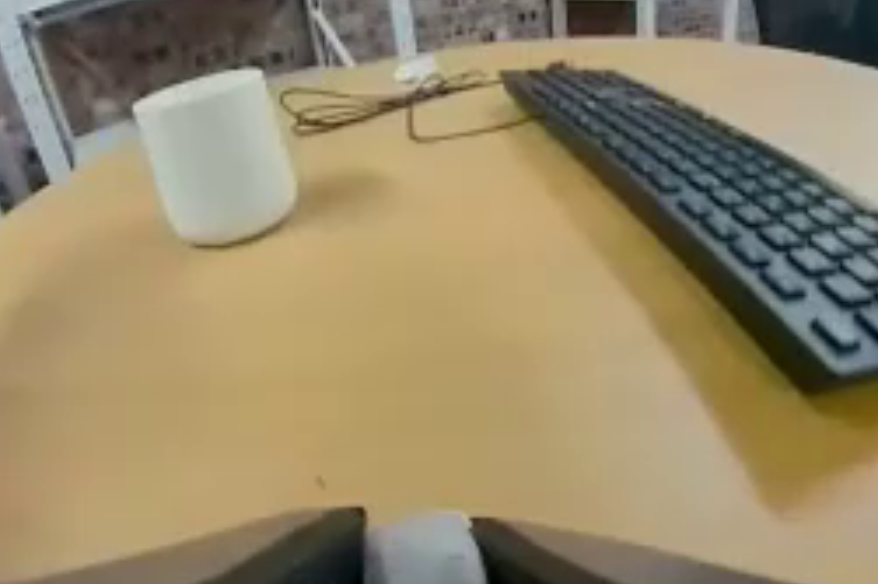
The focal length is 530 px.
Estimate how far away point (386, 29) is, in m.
1.91
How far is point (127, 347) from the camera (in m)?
0.23
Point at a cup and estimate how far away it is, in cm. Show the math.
Pixel: (218, 159)
Edge pixels: (196, 81), (245, 238)
Apparent span = √((245 - 196)² + (238 - 81)²) = 164 px
Real span ≈ 9.4 cm
Depth = focal length · real span / apparent span = 530 · 9.4 / 164 = 30.4 cm
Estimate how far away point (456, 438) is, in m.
0.16
